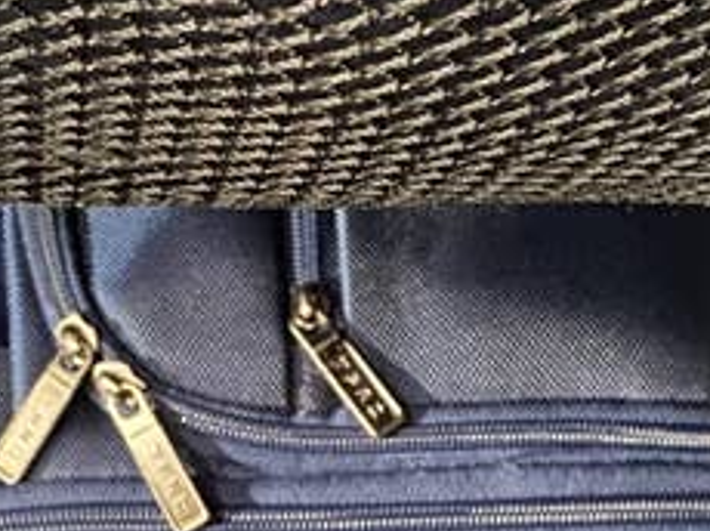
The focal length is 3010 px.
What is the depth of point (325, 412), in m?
0.819
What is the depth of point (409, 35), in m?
0.599
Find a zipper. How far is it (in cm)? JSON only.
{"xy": [254, 523], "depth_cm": 81.9}
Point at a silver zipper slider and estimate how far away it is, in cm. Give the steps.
Pixel: (44, 402)
Edge pixels: (1, 483), (87, 319)
Size in pixels = √((87 − 1)² + (483 − 319)²) = 185 px
Physical size ≈ 5.0 cm
Distance = focal length × physical size ÷ size in pixels = 3010 × 5.0 ÷ 185 = 81.4 cm
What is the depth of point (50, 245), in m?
0.817
